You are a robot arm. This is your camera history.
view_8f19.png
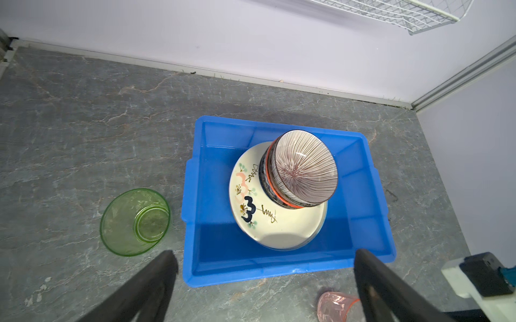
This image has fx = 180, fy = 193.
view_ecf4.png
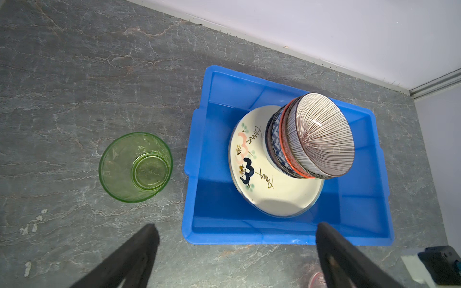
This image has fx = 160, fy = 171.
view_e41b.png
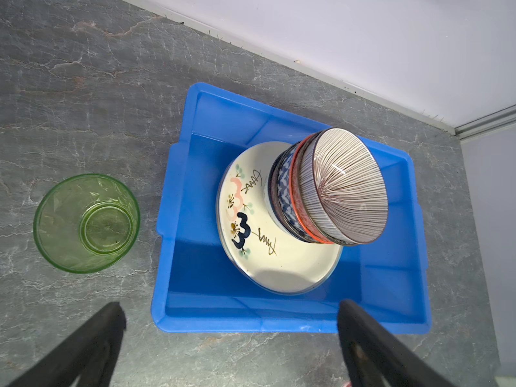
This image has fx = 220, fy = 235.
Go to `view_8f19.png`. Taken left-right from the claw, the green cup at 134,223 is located 222 millimetres to the left.
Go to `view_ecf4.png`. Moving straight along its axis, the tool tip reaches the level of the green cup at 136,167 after 176 millimetres.
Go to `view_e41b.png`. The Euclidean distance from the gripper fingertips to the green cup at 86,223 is 248 millimetres.
